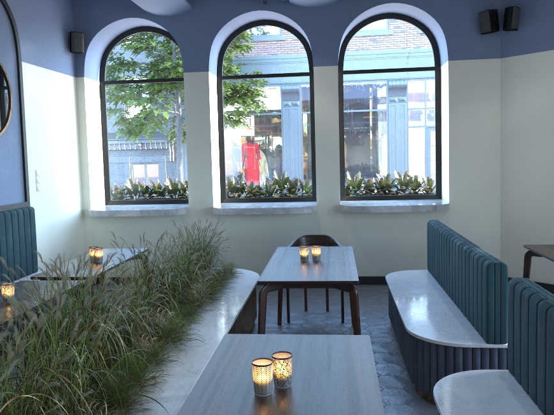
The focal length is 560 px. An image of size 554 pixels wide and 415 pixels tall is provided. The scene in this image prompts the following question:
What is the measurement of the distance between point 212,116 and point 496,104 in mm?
3436

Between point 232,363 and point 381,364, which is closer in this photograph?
point 232,363

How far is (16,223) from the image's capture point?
5607 mm

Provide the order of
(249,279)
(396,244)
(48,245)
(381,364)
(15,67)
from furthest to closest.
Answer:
(396,244) > (48,245) > (15,67) > (249,279) > (381,364)

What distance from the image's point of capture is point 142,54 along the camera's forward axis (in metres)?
7.51

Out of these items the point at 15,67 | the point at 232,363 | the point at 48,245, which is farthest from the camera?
the point at 48,245

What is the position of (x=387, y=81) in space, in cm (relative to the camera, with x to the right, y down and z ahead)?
(142, -162, 722)

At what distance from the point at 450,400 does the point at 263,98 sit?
5359mm

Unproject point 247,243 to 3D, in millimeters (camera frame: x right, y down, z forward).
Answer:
(-368, 455, 7101)

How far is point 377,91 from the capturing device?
23.8 ft

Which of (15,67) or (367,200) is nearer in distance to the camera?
(15,67)

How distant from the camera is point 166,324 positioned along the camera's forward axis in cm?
339

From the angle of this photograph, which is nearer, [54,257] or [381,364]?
[381,364]

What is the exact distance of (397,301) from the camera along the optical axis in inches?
176

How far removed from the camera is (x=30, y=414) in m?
2.06

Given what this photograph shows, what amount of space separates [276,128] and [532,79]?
310 centimetres

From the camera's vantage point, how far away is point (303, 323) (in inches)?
214

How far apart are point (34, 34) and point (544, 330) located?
5825 millimetres

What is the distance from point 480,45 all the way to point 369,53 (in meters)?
1.34

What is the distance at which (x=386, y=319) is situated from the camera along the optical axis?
5.50 meters

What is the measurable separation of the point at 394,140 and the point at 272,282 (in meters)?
3.95

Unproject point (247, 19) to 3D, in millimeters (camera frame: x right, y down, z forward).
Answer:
(-380, -2393, 7115)

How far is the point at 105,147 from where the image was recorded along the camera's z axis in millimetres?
7662
